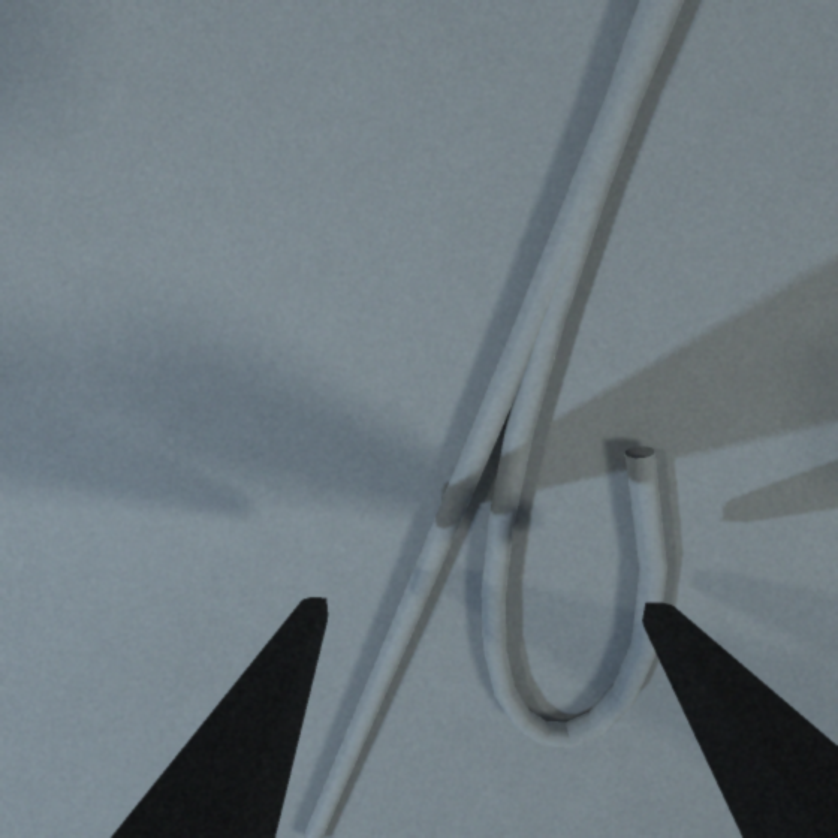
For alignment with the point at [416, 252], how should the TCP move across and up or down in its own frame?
1.4 centimeters to the left, 6.5 centimeters up.
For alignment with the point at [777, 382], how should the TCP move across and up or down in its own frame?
6.0 centimeters to the right, 4.0 centimeters up.
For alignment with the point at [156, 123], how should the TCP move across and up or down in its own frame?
6.3 centimeters to the left, 8.8 centimeters up.
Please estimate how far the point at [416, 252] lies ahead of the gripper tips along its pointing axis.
2.4 centimeters.
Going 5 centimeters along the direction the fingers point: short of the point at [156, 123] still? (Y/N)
N.
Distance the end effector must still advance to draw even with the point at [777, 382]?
2.1 centimeters.
